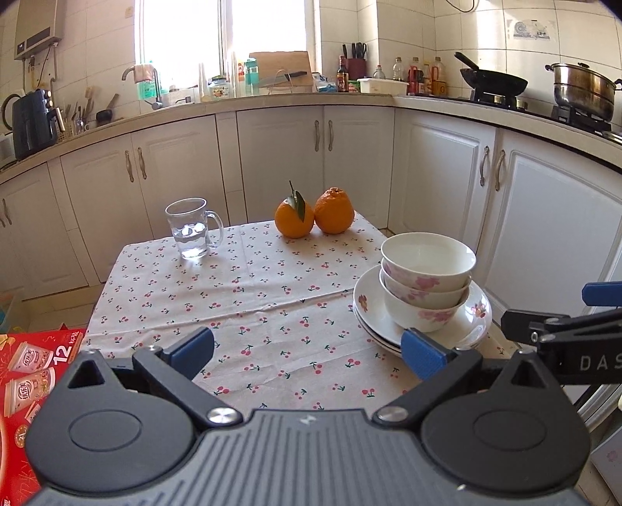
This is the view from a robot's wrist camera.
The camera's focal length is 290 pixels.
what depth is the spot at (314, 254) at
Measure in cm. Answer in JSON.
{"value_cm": 52.8}
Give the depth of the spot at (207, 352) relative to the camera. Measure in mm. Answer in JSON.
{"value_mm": 127}
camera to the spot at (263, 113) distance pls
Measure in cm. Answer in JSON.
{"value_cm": 109.4}
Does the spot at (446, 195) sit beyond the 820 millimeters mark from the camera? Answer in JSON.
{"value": true}
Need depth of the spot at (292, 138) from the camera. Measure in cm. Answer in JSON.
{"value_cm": 119.0}
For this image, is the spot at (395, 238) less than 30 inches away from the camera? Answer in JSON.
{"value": true}
